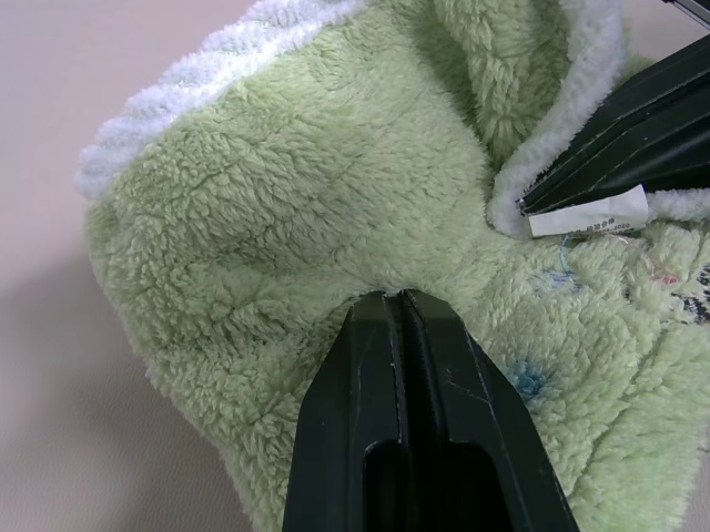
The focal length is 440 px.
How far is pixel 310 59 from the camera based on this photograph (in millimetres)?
100

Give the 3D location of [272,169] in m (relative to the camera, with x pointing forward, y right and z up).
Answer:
(0.086, -0.016, 0.019)

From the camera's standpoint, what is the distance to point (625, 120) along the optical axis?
0.098 metres

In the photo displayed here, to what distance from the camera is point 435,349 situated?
70mm

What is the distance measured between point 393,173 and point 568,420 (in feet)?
0.197

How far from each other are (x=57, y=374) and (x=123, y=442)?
2.5 cm

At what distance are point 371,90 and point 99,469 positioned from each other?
0.329 feet

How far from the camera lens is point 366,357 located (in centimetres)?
7.0

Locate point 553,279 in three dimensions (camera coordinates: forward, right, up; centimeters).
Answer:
(10.0, 4.5, -0.3)

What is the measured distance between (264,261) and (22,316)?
6.9 centimetres

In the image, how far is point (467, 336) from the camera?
0.073m

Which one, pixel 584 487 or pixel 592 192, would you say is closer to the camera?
pixel 584 487

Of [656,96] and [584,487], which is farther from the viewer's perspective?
[656,96]

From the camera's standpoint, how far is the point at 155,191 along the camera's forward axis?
82mm

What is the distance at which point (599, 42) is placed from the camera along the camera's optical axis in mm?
92

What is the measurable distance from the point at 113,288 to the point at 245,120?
41mm

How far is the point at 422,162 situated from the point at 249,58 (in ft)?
0.148

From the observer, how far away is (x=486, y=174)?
0.112m

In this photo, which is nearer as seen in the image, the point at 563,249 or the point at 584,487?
the point at 584,487

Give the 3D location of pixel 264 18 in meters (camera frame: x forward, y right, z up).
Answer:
(0.101, -0.021, 0.058)

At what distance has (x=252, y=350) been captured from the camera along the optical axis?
0.278ft
